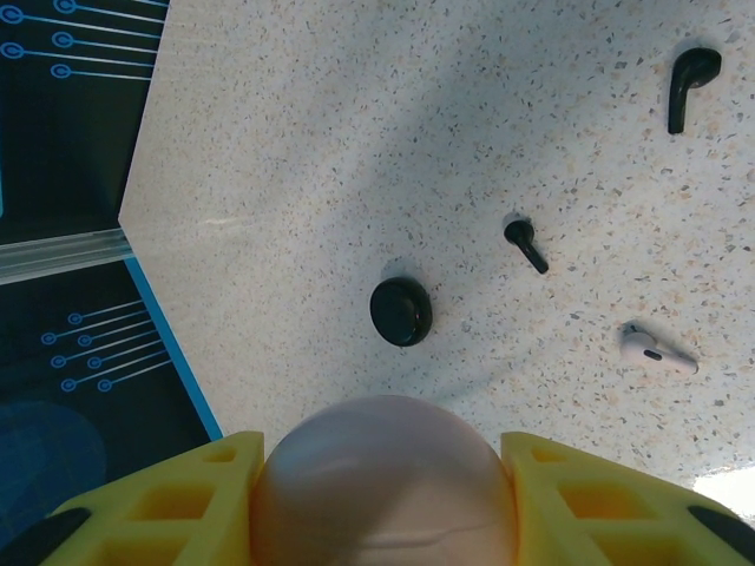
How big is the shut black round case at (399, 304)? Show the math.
Physical size ~ 4.8 cm
Opposite edges: (396, 277), (406, 346)
Apparent size = sqrt((406 - 396)**2 + (346 - 277)**2) = 70 px
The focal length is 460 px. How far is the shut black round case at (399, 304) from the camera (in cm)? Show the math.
Distance = focal length * physical size / apparent size = 460 * 4.8 / 70 = 31.5 cm
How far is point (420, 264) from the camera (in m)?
0.315
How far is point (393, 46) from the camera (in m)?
0.286
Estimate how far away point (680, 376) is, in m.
0.221
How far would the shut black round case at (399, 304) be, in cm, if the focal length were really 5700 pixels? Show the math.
Distance = focal length * physical size / apparent size = 5700 * 4.8 / 70 = 390.9 cm
